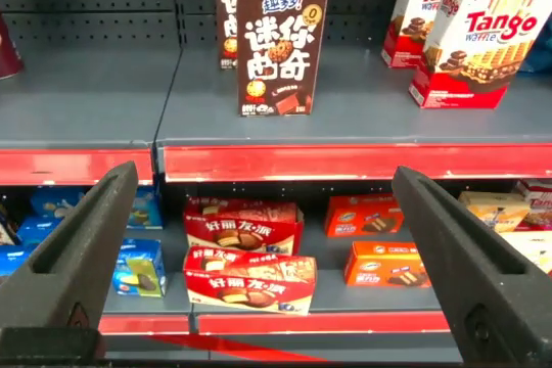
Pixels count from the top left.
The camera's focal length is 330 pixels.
Where would the cup noodle be in the camera's coordinate system (x right, y down, z forward)? Give x, y, z in millimeters.
Answer:
[277, -177, 377]
